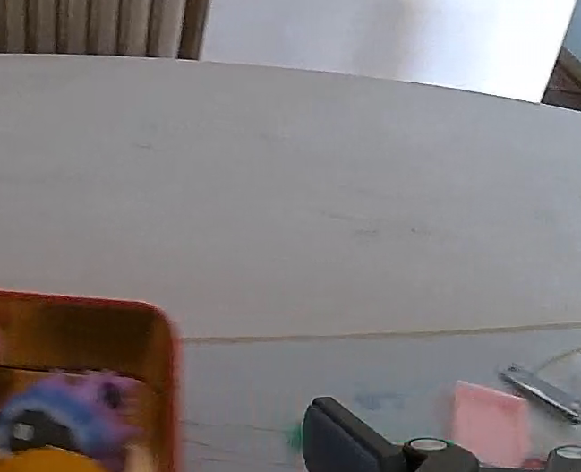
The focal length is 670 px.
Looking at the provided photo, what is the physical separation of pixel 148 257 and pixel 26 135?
0.15m

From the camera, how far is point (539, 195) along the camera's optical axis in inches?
20.93

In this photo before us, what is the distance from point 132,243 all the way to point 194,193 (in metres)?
0.07

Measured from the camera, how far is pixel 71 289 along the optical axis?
34.5cm

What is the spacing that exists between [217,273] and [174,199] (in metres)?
0.07

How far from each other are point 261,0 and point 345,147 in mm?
785

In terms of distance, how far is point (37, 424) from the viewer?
0.22 meters

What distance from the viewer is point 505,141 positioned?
1.926 feet

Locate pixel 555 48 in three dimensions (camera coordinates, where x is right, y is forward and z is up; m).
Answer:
(0.637, 1.442, 0.425)

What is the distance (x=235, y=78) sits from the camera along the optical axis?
0.56m

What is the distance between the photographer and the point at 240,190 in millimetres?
444

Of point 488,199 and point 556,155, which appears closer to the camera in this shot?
point 488,199

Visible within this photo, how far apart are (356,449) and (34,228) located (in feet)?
1.00

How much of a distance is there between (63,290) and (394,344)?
0.18 metres

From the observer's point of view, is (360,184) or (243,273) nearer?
(243,273)

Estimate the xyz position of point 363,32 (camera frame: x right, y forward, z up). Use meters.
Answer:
(0.156, 1.297, 0.400)

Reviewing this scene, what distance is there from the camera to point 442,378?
1.180 feet

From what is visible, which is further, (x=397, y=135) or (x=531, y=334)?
(x=397, y=135)

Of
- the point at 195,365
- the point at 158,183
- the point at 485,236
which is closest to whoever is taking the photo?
the point at 195,365

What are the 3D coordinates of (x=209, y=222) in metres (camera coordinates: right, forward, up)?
(-0.049, 0.411, 0.008)

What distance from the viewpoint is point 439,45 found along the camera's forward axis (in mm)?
1358

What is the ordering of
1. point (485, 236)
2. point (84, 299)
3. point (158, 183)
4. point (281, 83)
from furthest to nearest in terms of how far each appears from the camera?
point (281, 83) > point (485, 236) > point (158, 183) > point (84, 299)

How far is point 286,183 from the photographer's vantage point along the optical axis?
462mm
